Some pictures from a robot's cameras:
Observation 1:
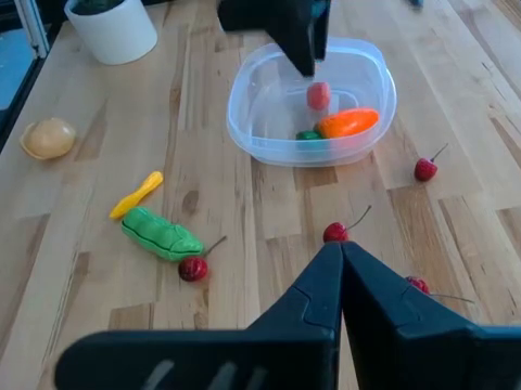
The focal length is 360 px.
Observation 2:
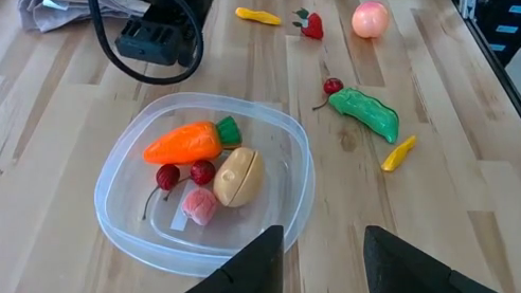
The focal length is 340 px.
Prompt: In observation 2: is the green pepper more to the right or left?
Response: right

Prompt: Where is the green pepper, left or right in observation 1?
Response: left

